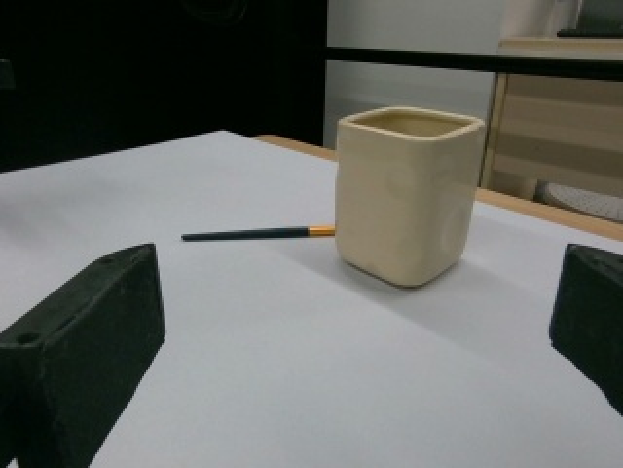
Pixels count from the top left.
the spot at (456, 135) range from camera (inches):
9.8
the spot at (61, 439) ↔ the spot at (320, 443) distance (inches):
5.7
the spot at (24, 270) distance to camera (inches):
12.6
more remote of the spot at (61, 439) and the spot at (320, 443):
spot at (320, 443)
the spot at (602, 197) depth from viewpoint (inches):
67.7
